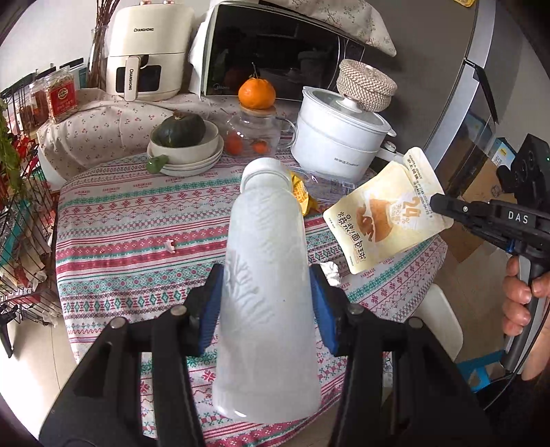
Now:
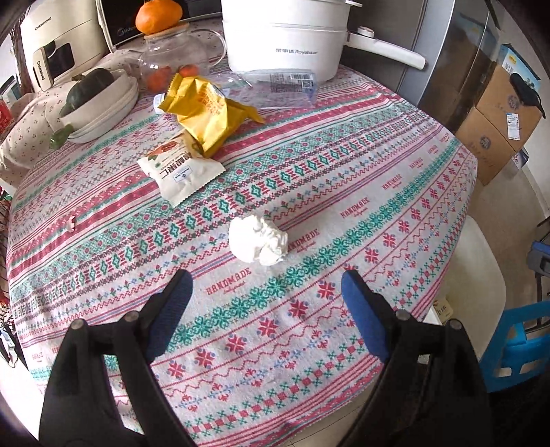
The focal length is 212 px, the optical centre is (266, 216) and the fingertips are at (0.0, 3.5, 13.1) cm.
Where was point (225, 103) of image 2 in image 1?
[307, 197]
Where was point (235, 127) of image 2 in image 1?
[307, 212]
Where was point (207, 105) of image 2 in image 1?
[296, 195]
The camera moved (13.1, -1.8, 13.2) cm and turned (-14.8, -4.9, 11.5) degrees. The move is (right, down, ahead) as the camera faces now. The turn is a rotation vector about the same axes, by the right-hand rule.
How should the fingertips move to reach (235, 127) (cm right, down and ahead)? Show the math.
Match in image 1: (307, 212)
Lens distortion: small
Corrected for the turn = (307, 212) rotated by (14.8, 4.9, -11.5) degrees = (321, 145)
Shift in x = 321 − 235 = 86 px
Pixels from centre = 321 − 266 = 55 px
Depth = (focal length × move right − pixels from centre × move ahead) / shift = (212 × 13.1 − 55 × 13.2) / 86 = (2777.2 − 726) / 86 = 2051.2 / 86 = 23.9 cm
Right of the camera ≈ -3.7 cm
Down from the camera ≈ -10.8 cm
From the fingertips = (right, down, depth) − fingertips = (-3.7, -10.8, 23.9) − (0.0, 3.5, 13.1) = (-3.7, -14.3, 10.8) cm
Would the fingertips close on that exact spot? no
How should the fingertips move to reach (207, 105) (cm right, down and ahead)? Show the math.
Match in image 1: (296, 195)
Lens distortion: too large to triangulate
Depth by eye ≈ 21.5 cm
Right of the camera ≈ -6.9 cm
Down from the camera ≈ -13.0 cm
From the fingertips = (right, down, depth) − fingertips = (-6.9, -13.0, 21.5) − (0.0, 3.5, 13.1) = (-6.9, -16.5, 8.4) cm
Would the fingertips close on that exact spot? no
